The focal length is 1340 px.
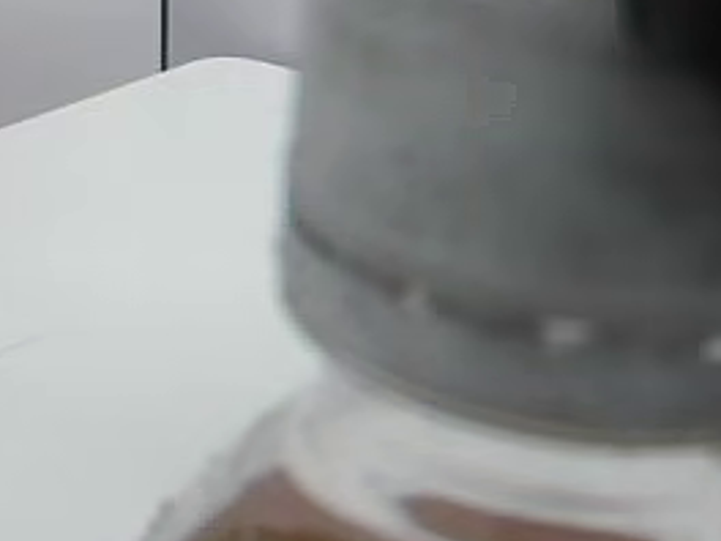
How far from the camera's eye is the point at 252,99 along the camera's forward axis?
1.918ft

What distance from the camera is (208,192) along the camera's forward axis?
490mm

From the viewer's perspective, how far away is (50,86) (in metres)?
0.644

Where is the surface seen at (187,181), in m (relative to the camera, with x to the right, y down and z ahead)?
(-0.063, -0.032, 0.496)

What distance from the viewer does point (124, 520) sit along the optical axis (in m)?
0.313

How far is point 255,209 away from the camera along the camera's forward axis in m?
0.479

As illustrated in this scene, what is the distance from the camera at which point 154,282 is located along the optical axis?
42.1 cm

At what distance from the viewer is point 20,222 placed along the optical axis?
0.454m

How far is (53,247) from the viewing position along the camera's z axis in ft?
1.440

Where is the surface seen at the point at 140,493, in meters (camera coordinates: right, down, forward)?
(-0.052, 0.053, 0.322)

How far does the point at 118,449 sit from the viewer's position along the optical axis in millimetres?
338

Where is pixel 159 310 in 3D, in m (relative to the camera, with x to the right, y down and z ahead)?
(-0.060, 0.012, 0.407)
